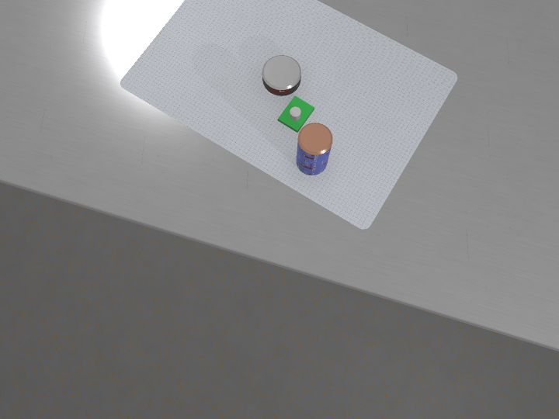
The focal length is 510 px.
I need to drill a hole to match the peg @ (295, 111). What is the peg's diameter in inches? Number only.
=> 0.9
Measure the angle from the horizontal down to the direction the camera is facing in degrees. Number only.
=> 74
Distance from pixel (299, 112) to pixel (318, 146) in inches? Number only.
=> 6.1
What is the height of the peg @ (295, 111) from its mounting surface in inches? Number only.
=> 0.7
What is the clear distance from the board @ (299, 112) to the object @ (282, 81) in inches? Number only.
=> 0.4
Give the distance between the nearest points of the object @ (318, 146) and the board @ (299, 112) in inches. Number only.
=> 1.5
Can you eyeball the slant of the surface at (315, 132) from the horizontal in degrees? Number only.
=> 0
